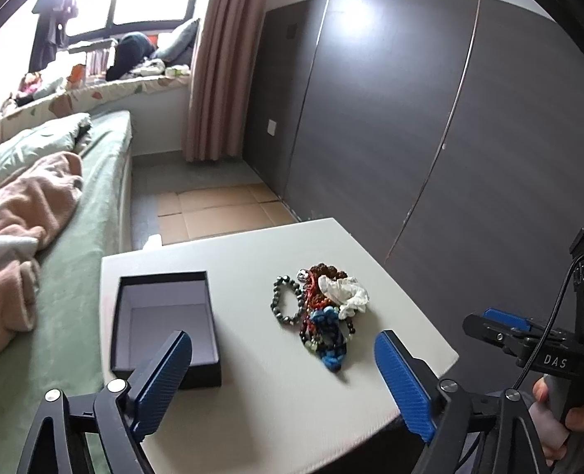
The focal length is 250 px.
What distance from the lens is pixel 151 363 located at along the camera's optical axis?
3.03 inches

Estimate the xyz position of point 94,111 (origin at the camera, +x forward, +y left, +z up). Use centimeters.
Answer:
(110.3, 122.4, 84.3)

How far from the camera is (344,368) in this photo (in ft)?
0.86

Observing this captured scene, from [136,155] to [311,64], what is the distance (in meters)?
1.27

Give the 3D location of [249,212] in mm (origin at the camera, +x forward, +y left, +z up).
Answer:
(1294, 217, 126)

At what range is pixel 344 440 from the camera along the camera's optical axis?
18.9 cm

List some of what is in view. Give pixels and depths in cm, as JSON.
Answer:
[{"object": "open black box", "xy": [166, 326], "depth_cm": 25.6}, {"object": "bed", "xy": [85, 264], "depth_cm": 29.4}, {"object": "table", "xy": [280, 421], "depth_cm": 20.0}]

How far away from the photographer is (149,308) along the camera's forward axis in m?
0.27

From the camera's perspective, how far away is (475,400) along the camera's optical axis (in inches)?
2.27

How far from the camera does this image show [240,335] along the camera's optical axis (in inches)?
10.89

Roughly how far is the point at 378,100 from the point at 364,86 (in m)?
0.09

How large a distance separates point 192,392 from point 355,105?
0.97 meters

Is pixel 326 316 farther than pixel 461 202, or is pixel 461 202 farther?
pixel 461 202

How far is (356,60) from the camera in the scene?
780 mm

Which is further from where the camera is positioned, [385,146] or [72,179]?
[385,146]

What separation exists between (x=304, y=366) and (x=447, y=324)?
60.4 cm

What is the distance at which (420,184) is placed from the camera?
0.68 metres

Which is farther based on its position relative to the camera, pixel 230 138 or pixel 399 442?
pixel 230 138
